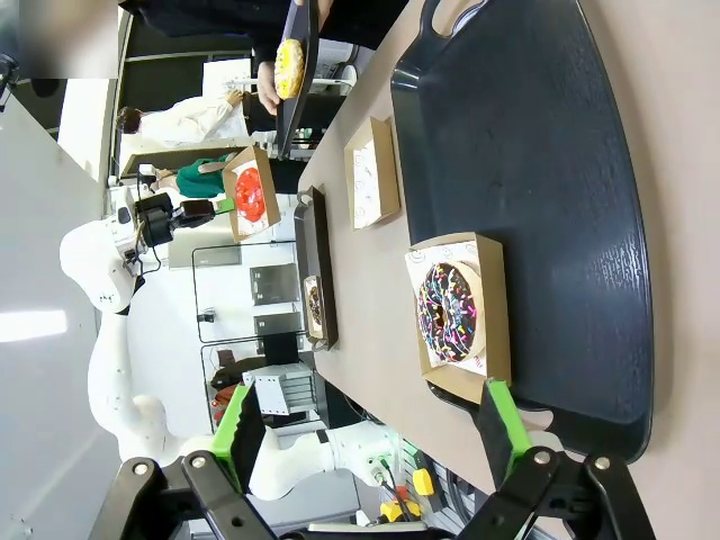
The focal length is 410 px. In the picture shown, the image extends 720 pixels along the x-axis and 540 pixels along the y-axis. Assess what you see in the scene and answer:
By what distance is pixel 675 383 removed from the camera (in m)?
0.182

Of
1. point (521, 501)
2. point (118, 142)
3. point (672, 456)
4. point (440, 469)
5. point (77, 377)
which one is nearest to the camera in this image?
point (521, 501)

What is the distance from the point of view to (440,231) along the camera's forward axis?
0.430 metres

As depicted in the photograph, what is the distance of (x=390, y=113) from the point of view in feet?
1.722

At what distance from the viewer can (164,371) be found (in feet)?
12.232

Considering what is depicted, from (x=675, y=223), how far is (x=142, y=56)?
15.803 feet

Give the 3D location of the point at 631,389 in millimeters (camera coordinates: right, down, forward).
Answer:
(167, 70, 212)

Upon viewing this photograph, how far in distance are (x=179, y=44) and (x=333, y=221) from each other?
4.169 m

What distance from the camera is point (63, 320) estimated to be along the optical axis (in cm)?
250.4

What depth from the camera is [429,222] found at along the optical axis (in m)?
0.439

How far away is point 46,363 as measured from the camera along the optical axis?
2.147m

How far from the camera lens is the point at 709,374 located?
0.527ft

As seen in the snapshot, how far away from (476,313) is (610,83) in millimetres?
202

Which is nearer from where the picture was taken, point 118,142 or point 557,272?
point 557,272

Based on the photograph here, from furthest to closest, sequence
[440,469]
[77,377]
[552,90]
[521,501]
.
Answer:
[77,377] → [440,469] → [552,90] → [521,501]

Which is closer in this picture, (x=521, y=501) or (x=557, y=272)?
(x=521, y=501)

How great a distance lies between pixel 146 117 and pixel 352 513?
455.4 centimetres

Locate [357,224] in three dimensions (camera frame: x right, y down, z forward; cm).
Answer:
(-1.3, -8.6, 63.6)

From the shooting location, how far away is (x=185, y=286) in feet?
12.658

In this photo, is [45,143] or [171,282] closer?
[45,143]

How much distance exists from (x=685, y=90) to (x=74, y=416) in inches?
137.37

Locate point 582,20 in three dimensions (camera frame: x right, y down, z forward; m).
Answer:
(0.139, -0.166, 0.199)

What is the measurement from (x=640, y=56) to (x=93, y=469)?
3.711 metres
